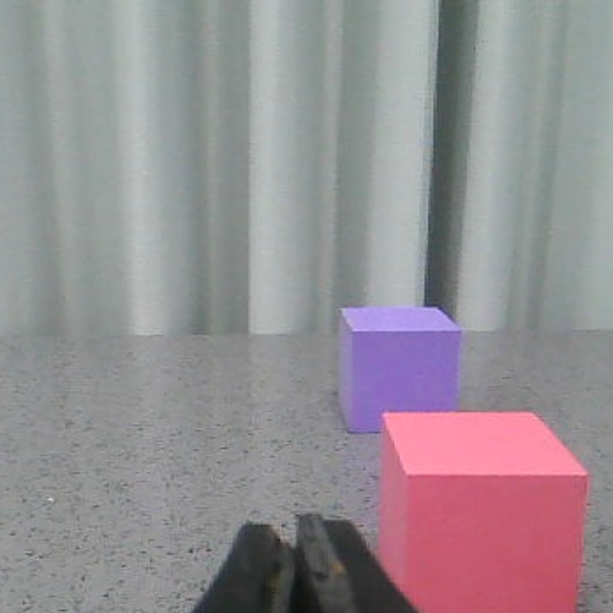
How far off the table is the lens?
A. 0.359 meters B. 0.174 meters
B.
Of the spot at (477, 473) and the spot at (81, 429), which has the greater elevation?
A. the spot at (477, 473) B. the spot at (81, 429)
A.
